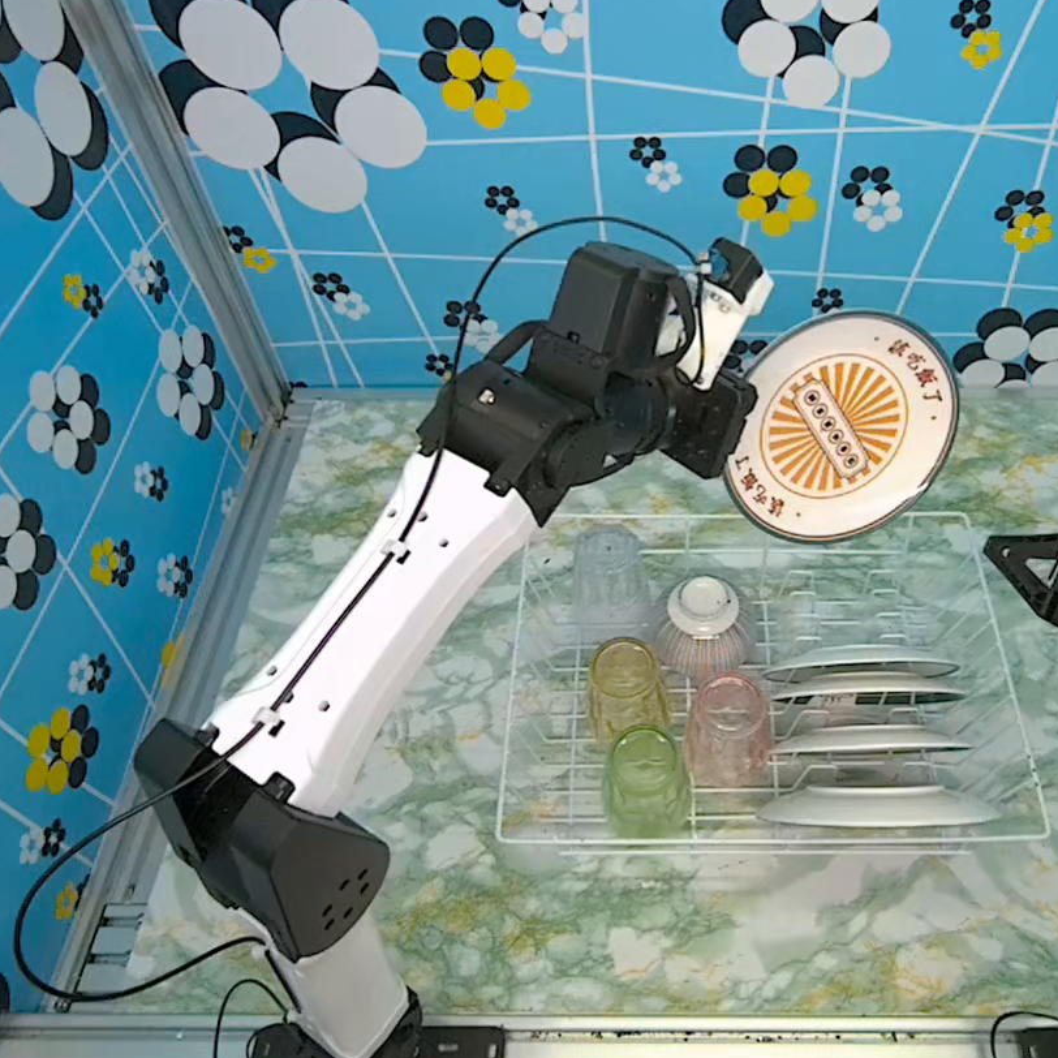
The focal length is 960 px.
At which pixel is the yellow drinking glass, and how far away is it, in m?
(624, 679), 0.936 m
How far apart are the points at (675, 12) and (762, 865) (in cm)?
79.1
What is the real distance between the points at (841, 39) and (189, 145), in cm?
67.4
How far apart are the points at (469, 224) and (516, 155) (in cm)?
10.9
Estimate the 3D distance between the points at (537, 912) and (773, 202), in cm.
75.7
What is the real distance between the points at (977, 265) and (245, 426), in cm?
92.4
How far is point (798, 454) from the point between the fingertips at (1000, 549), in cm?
17.2
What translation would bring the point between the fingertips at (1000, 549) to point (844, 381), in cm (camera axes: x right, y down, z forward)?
-12.0, -13.0, 0.2
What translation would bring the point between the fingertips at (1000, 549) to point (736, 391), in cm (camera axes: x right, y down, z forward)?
-21.2, -11.1, -12.2
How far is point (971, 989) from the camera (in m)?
0.795
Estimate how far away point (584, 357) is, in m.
0.533
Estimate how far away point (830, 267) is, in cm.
113.0
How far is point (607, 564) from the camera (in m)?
0.923
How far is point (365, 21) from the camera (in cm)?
90.6
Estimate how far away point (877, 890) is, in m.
0.847
